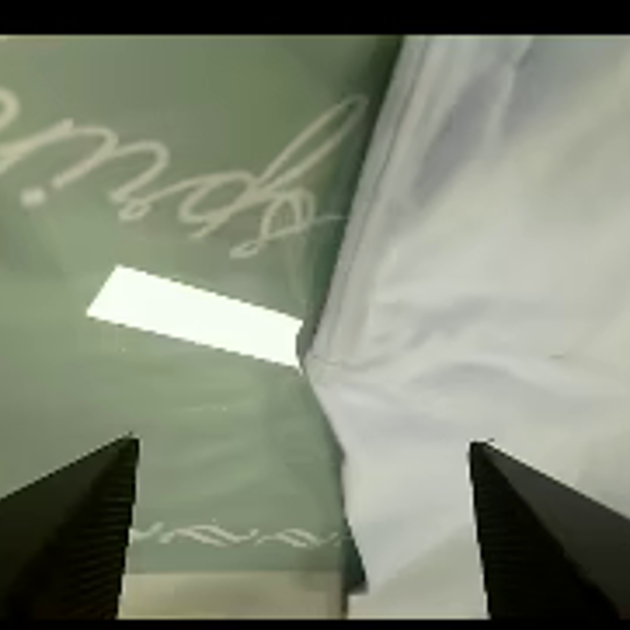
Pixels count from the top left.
Prompt: Please report the distance between the lens and the surface at (127, 130).
Response: Approx. 187 millimeters.

Prompt: How far into the scene is the surface at (189, 154), counting from the camera?
Response: Approx. 198 millimeters.

Prompt: Is the surface at (231, 60) nearer the camera than the surface at (158, 346), or is it the reverse?
Response: The surface at (231, 60).

